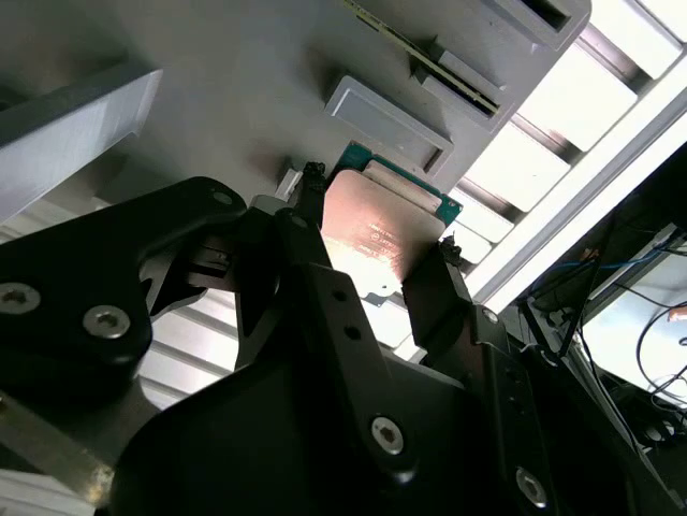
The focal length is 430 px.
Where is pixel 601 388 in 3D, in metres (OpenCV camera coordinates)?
(0.660, 0.336, 1.071)

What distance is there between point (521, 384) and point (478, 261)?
0.161 meters

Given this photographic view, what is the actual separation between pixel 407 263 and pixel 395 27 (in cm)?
9.7

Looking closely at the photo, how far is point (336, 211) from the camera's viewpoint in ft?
0.459

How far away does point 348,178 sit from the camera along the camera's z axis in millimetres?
134

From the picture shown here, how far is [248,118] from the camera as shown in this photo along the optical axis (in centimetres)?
19.3

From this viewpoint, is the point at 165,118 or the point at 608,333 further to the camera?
the point at 608,333

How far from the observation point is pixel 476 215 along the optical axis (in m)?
0.228

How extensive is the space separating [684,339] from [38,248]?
163.0cm

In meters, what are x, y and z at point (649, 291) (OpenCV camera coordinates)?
(0.848, 0.098, 1.159)

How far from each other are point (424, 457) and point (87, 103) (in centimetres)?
14.4

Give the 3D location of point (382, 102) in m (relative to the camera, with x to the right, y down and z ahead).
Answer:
(0.017, -0.064, 0.177)

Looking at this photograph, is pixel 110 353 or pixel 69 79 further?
pixel 69 79

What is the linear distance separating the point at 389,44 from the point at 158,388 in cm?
27.7

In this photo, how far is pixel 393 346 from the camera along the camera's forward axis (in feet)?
0.930

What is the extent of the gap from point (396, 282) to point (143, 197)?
92 mm

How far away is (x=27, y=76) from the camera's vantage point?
0.606 ft

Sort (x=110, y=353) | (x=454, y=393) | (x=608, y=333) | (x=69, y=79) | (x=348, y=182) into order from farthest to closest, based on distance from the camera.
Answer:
(x=608, y=333)
(x=69, y=79)
(x=348, y=182)
(x=454, y=393)
(x=110, y=353)

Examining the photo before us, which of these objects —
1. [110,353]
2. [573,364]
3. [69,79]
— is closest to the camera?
[110,353]

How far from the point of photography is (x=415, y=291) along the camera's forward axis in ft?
0.486

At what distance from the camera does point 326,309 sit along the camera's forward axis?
0.080 meters

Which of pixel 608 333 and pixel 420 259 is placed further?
pixel 608 333

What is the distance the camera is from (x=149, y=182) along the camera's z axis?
0.661 feet
